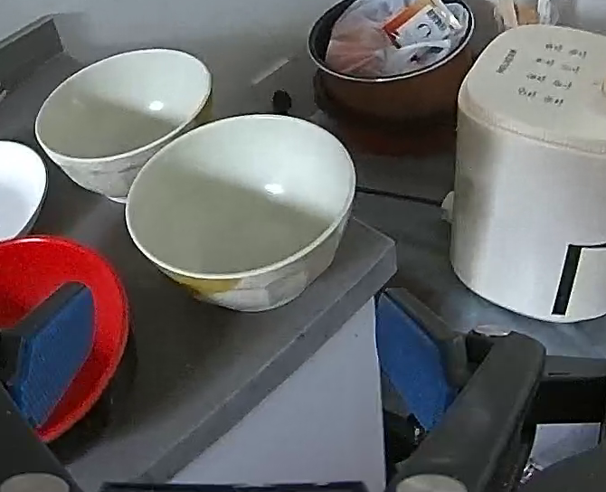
Query: What's the depth to the point at (x=372, y=69), in millimetres?
Result: Its depth is about 871 millimeters.
Query: Tell me if the point at (x=247, y=263) is farther away than the point at (x=92, y=152).
Result: no
Query: Which is nearer in depth, the point at (x=484, y=424) or the point at (x=166, y=79)?
Result: The point at (x=484, y=424), by the look of it.
Query: How do the point at (x=216, y=127) and the point at (x=544, y=408) compare, which is closer to the camera?
Result: Closer: the point at (x=544, y=408)
